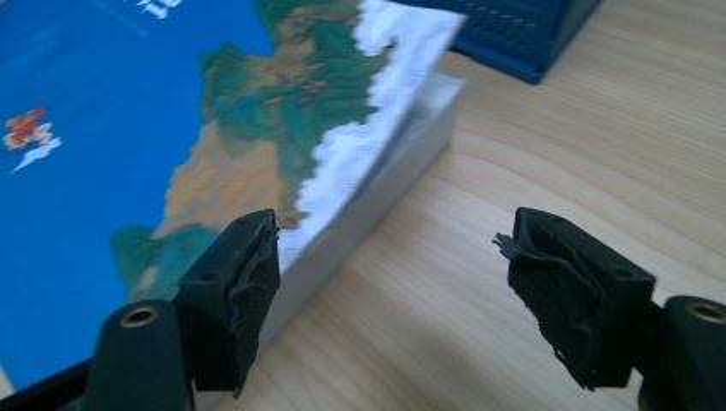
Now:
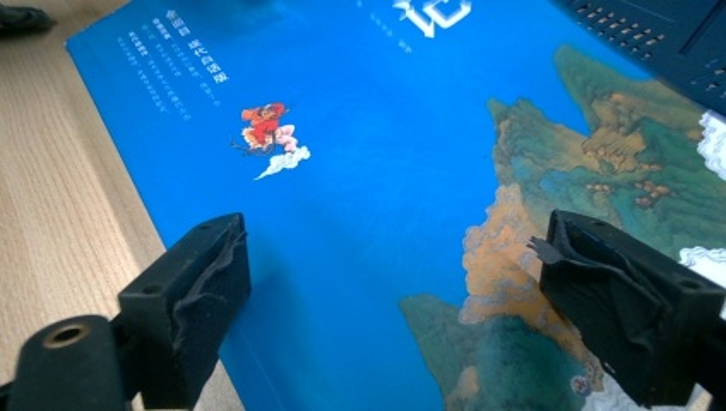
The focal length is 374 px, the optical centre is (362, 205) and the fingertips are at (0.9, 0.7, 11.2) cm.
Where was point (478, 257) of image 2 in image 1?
[179, 188]
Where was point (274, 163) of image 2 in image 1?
[28, 157]
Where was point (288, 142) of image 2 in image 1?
[43, 138]
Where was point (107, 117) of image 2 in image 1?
out of view
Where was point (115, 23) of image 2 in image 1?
out of view
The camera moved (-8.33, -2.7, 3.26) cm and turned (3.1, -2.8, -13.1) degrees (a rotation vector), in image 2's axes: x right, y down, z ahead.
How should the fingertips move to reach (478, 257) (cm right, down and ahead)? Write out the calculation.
Same point in image 1: (179, 188)
Lens distortion: small
Corrected for the turn = (179, 188) rotated by (-3.1, 2.8, 13.1) degrees = (208, 170)
Disparity in x = 208 - 478 = -270 px
Pixels from centre = 208 - 362 = -154 px
Depth = (focal length * move right - pixels from centre * move ahead) / disparity = (374 * (-8.33) - (-154) * 3.26) / (-270) = (-3115.42 - (-502.04)) / (-270) = -2613.38 / (-270) = 9.7 cm
Right of the camera = (x - centre x) * depth / focal length = (478 - 362) * 9.7 / 374 = 3.0 cm
Down from the camera = (y - centre y) * depth / focal length = (257 - 205) * 9.7 / 374 = 1.3 cm
From the fingertips = (right, down, depth) - fingertips = (3.0, 1.3, 9.7) - (0.9, 0.7, 11.2) = (2.1, 0.6, -1.5) cm
Is that point where the fingertips would close? maybe
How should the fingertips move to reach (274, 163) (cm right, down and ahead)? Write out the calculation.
Same point in image 1: (28, 157)
Lens distortion: small
Corrected for the turn = (28, 157) rotated by (-3.1, 2.8, 13.1) degrees = (79, 110)
Disparity in x = 79 - 274 = -195 px
Pixels from centre = 79 - 362 = -283 px
Depth = (focal length * move right - pixels from centre * move ahead) / disparity = (374 * (-8.33) - (-283) * 3.26) / (-195) = (-3115.42 - (-922.58)) / (-195) = -2192.84 / (-195) = 11.2 cm
Right of the camera = (x - centre x) * depth / focal length = (274 - 362) * 11.2 / 374 = -2.6 cm
Down from the camera = (y - centre y) * depth / focal length = (163 - 205) * 11.2 / 374 = -1.3 cm
From the fingertips = (right, down, depth) - fingertips = (-2.6, -1.3, 11.2) - (0.9, 0.7, 11.2) = (-3.5, -2.0, 0.0) cm
Is that point where the fingertips would close? maybe
